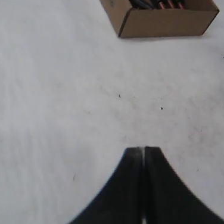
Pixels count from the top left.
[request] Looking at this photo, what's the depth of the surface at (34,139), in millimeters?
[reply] 277
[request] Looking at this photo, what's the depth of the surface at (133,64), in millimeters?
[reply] 359
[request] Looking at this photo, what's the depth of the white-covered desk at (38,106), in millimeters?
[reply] 295
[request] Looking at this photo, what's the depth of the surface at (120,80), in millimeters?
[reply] 340
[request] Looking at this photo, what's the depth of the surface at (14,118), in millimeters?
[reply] 282
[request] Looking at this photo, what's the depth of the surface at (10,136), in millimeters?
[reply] 273
